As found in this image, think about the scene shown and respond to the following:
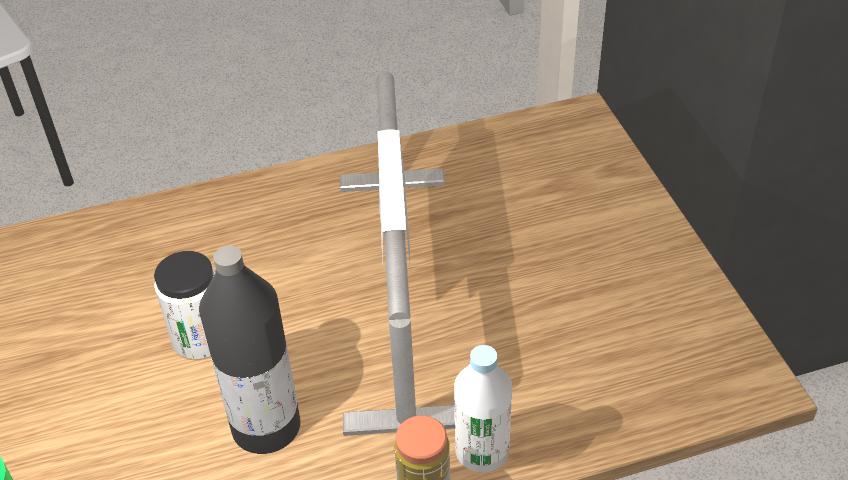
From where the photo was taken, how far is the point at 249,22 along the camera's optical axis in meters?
3.574

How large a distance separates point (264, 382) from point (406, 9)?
2504 mm

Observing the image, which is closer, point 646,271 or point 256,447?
point 256,447

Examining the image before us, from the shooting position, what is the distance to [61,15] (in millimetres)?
3634

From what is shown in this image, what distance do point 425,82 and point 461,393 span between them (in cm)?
216.9

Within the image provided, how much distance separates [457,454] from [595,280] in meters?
0.352

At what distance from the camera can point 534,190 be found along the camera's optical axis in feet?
5.535

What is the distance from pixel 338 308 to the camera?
1532 millimetres

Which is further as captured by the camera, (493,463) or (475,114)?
(475,114)

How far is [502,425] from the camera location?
1285 mm

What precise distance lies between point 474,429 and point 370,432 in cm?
16.2

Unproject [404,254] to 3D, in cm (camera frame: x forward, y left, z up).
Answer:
(131.4, 2.3, -1.7)

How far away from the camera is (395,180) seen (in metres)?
1.394

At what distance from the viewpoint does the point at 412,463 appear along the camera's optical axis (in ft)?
4.019

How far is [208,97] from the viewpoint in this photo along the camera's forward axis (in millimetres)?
3307

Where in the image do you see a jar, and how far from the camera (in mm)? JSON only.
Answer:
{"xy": [422, 450], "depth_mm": 1217}

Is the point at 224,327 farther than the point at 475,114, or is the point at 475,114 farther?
the point at 475,114

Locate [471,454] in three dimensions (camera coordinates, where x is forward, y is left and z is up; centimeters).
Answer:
(132.0, -5.7, -25.6)
